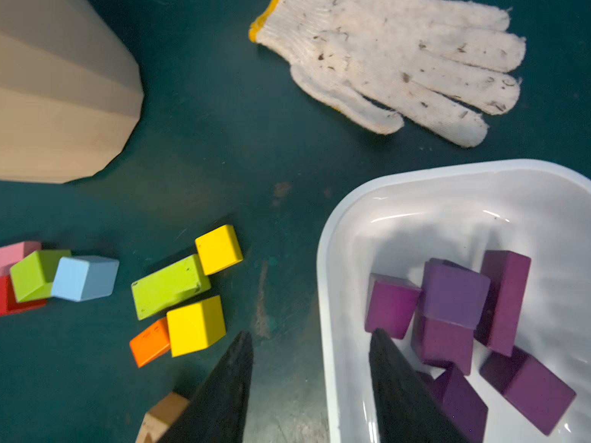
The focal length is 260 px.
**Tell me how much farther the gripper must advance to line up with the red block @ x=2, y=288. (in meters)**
About 0.100 m, forward only.

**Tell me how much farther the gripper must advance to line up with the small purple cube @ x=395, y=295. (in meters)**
About 0.060 m, forward only.

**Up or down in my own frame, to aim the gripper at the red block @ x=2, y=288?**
In the end effector's frame, the vertical direction toward the red block @ x=2, y=288 is down.

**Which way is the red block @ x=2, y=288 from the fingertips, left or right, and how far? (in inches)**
Probably 10.3 in to the left.

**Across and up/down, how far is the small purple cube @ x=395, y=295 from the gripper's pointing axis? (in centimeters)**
To line the gripper up with the small purple cube @ x=395, y=295 in its own frame, it should move 5.7 cm to the right and 3.6 cm down.

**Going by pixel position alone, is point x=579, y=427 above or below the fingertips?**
Point x=579, y=427 appears below the fingertips in the photo.

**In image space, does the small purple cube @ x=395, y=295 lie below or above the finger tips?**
In the image, the small purple cube @ x=395, y=295 is above the finger tips.

